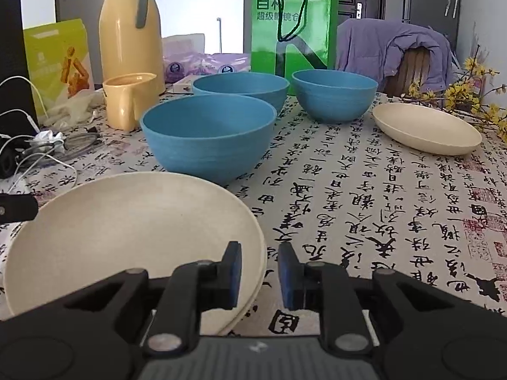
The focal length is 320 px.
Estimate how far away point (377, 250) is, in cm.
25.9
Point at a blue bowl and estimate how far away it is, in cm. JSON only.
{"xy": [331, 95], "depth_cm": 46.9}
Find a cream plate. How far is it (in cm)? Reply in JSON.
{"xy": [152, 221], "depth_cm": 25.8}
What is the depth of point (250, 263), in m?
0.20
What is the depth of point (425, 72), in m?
1.07
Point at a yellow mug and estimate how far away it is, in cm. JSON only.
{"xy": [131, 95], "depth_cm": 45.8}
